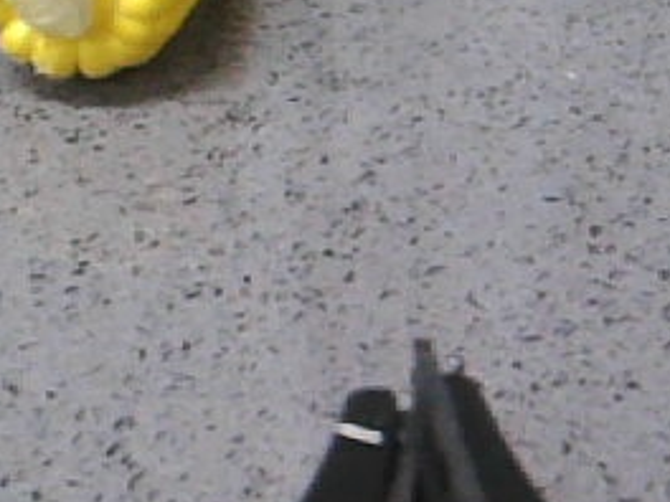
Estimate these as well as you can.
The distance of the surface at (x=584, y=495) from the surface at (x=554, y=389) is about 0.019 m.
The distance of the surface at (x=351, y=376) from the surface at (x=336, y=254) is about 0.027 m.
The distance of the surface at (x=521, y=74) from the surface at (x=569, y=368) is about 0.080 m.
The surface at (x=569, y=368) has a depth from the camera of 0.187 m.
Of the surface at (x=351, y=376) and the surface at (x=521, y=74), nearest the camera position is the surface at (x=351, y=376).
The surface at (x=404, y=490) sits 0.094 m from the camera.
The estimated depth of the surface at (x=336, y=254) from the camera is 0.208 m.
